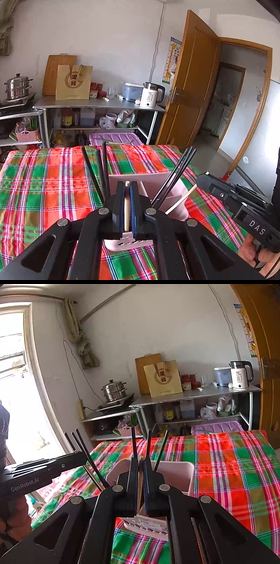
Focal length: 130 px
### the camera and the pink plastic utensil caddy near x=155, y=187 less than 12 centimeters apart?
no

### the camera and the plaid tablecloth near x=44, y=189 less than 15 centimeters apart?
no

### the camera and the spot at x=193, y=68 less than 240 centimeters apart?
yes

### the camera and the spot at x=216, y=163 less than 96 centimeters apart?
no

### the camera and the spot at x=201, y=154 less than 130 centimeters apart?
no

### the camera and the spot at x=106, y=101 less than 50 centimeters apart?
no

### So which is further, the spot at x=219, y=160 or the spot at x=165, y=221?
the spot at x=219, y=160

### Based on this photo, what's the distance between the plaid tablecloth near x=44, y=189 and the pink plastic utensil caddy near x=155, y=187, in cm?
around 29.6 centimeters

